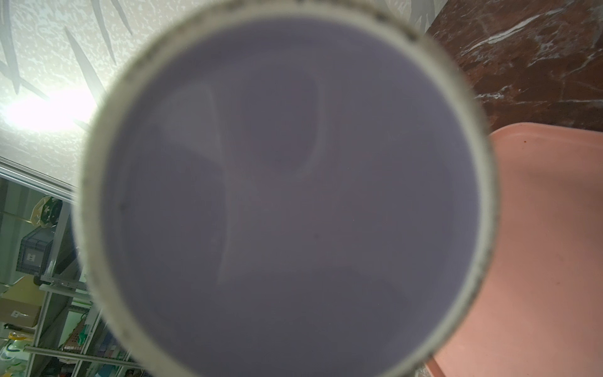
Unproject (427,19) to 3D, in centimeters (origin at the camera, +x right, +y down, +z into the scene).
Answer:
(37.1, -44.1, 58.5)

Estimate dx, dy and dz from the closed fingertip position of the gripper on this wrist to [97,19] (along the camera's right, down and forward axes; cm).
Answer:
(-44.8, -41.6, 39.2)

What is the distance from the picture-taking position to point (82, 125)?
56.6cm

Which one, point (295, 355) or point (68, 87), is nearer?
point (295, 355)

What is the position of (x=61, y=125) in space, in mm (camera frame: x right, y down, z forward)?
(-613, -159, 559)

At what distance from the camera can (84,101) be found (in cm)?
54.5

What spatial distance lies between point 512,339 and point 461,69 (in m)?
0.385

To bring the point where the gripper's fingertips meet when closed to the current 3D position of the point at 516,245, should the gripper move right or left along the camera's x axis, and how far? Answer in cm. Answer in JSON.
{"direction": "right", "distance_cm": 23.2}

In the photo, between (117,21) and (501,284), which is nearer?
(501,284)

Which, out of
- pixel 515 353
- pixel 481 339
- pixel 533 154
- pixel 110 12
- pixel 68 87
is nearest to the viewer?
pixel 515 353

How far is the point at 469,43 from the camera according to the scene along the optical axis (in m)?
0.394

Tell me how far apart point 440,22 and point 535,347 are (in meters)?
0.596

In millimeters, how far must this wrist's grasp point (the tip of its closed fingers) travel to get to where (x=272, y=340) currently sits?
48

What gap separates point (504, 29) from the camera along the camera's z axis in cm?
34.3

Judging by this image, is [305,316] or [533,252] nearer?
[305,316]

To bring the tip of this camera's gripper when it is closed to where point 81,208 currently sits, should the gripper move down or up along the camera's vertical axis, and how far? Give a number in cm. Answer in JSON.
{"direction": "up", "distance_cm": 4.6}

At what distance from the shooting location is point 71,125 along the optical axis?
562 millimetres

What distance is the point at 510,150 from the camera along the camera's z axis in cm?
26.1

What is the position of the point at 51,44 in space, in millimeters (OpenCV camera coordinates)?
(-559, -317, 491)

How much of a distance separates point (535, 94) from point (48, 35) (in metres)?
0.917

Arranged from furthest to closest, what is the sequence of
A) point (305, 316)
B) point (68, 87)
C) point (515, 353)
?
point (68, 87) → point (515, 353) → point (305, 316)

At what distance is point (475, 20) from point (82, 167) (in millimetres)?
612

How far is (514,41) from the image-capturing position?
32.0 centimetres

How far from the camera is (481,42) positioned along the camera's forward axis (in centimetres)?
37.0

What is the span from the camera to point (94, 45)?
19.81 inches

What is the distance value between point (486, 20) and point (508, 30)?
6.7 centimetres

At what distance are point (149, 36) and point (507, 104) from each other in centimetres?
71.9
